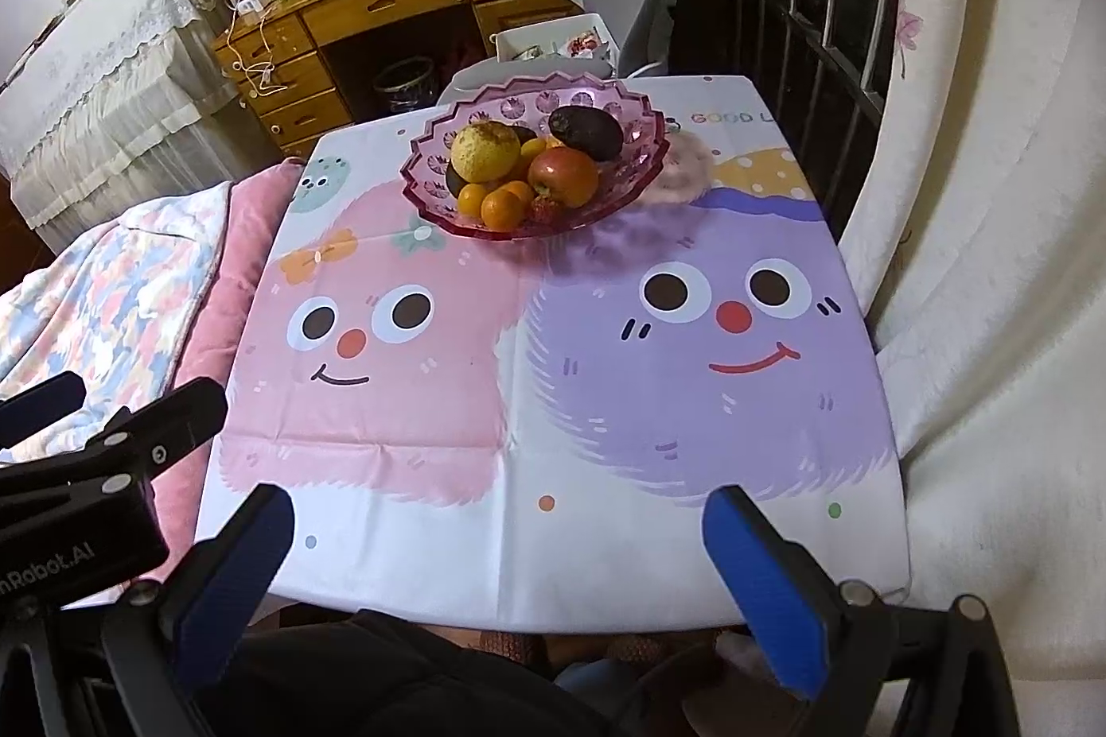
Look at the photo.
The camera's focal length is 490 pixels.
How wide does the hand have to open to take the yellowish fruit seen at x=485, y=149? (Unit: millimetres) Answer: 68
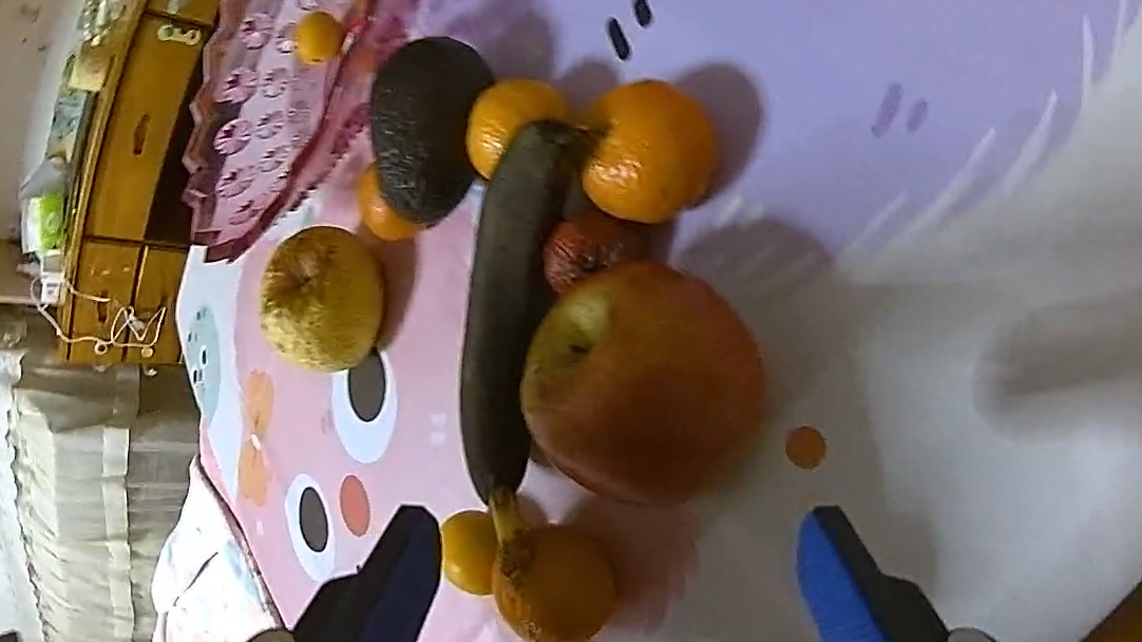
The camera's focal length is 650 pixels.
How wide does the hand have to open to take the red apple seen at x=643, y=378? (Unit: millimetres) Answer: 66
